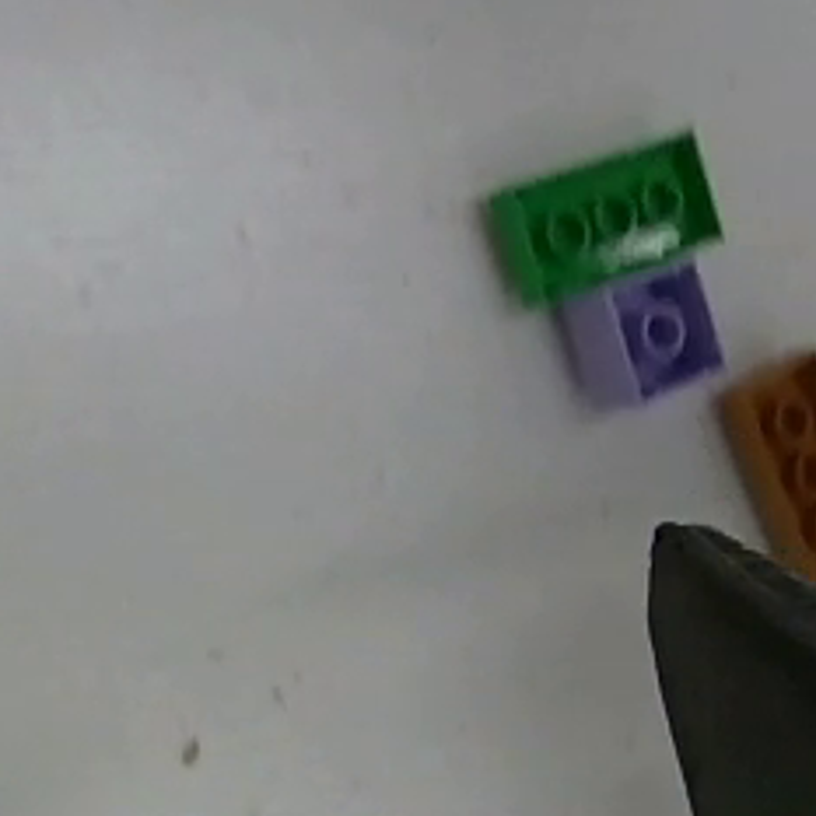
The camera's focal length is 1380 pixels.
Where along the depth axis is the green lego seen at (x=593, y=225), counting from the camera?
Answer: Around 35.6 cm.
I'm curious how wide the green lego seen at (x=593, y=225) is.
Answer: It's about 2.9 cm across.
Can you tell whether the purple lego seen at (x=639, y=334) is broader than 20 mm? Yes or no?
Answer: Yes.
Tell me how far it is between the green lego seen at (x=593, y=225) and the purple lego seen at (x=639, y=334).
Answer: Somewhere around 3.1 cm.
